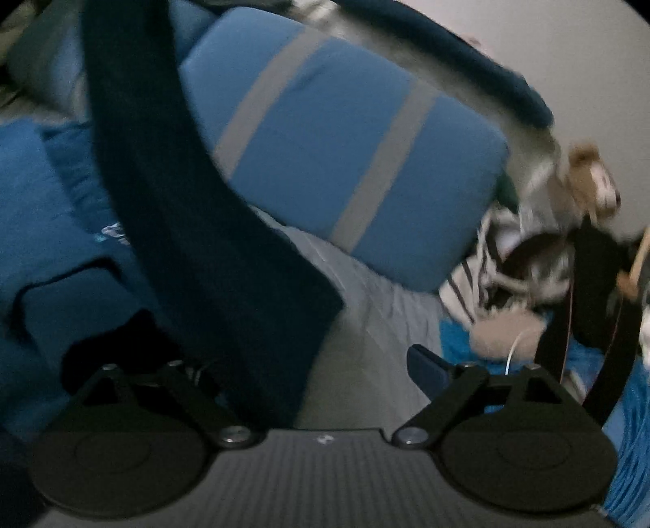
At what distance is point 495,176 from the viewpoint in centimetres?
42.2

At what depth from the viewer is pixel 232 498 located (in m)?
0.04

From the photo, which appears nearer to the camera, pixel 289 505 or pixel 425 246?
pixel 289 505

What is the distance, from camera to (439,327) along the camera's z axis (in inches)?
16.16

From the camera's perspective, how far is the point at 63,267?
0.15 meters

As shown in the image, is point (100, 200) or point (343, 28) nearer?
point (100, 200)

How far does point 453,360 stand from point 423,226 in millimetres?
201

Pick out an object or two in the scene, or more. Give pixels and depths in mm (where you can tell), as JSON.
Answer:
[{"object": "grey sheet", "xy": [365, 325], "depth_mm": 333}, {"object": "striped cloth", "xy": [475, 280], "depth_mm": 408}, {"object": "stuffed toy", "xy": [593, 178]}]

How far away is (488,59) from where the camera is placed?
0.39 metres

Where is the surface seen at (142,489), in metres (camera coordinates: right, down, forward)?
(-0.030, 0.036, 0.034)

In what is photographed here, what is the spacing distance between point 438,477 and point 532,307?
45.7 centimetres

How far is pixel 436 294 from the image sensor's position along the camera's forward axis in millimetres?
480

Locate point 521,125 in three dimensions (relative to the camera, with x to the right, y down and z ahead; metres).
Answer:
(0.410, -0.306, 0.470)

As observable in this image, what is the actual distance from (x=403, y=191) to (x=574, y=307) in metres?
0.31

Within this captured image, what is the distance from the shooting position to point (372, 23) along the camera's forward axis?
42.7 cm

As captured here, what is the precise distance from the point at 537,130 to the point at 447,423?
66.6 centimetres

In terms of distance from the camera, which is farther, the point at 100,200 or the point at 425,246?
the point at 425,246

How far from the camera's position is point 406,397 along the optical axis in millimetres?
271
